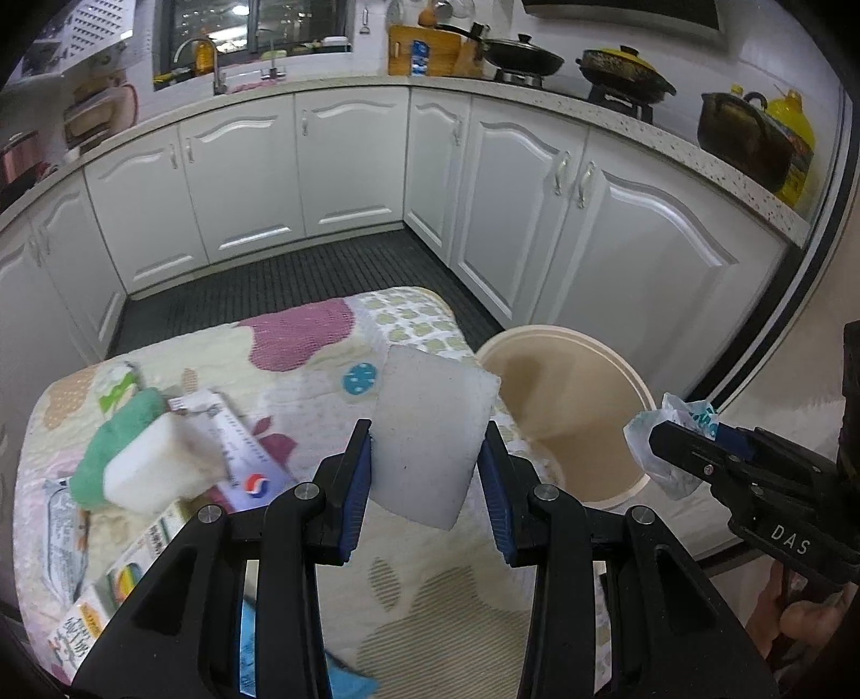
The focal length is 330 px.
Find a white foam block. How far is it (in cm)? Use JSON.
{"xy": [432, 436], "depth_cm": 10.4}
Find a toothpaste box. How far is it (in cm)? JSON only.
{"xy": [242, 457], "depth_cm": 20.2}
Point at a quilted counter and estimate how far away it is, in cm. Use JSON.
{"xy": [408, 586], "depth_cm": 17.2}
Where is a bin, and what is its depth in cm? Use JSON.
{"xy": [635, 387], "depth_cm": 39.4}
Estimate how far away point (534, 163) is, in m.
0.681
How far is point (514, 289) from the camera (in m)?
0.926
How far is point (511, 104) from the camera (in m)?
0.650
